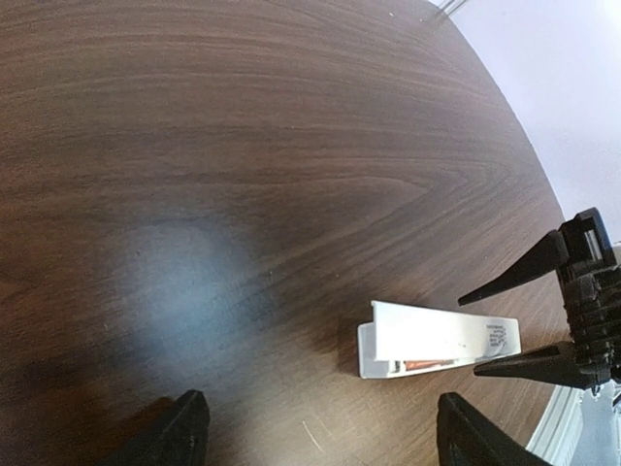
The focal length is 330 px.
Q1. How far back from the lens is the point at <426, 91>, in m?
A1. 0.329

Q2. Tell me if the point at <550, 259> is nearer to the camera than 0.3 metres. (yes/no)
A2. yes

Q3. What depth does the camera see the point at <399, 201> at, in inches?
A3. 9.0

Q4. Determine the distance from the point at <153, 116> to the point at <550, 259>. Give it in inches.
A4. 9.0

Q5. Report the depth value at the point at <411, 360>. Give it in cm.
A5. 15.4

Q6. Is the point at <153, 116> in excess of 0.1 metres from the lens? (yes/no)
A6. yes

